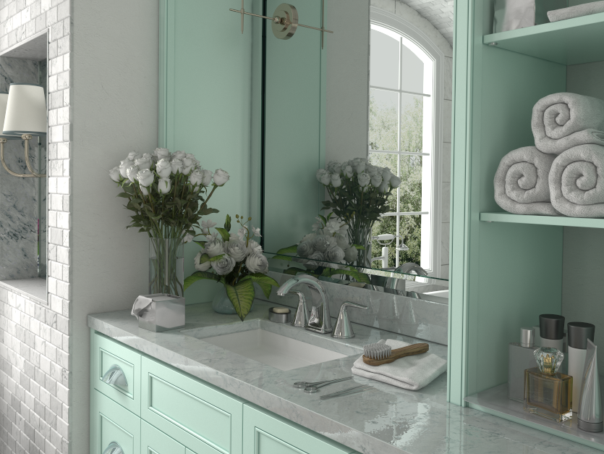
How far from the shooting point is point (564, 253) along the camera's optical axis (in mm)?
1753

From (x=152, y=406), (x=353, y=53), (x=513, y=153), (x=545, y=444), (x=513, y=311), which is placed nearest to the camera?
(x=545, y=444)

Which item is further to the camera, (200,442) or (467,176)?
(200,442)

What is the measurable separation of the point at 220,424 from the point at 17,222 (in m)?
1.92

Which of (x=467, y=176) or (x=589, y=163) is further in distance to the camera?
(x=467, y=176)

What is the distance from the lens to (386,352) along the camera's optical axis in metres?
1.75

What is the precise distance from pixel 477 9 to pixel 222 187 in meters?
1.58

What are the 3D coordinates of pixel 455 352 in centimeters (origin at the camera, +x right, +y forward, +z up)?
(36, 152, -29)

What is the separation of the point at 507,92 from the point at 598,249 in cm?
50

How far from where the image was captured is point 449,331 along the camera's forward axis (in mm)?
1526

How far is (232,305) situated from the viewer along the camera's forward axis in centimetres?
252

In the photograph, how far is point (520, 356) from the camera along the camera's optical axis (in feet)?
14.4

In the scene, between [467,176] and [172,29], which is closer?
[467,176]

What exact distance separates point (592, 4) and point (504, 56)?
0.93ft

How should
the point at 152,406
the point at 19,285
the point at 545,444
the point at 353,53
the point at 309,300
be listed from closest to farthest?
the point at 545,444, the point at 152,406, the point at 353,53, the point at 309,300, the point at 19,285

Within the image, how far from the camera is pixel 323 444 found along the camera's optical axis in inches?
57.5

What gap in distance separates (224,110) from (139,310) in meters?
0.97

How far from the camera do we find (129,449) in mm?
2273

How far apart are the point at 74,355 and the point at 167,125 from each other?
962mm

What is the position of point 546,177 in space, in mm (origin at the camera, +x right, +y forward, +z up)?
(534, 1378, 107)

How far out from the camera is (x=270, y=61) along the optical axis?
2759mm

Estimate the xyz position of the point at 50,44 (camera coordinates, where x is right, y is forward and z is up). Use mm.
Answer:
(-1005, 2563, 729)

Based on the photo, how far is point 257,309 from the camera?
8.65 ft
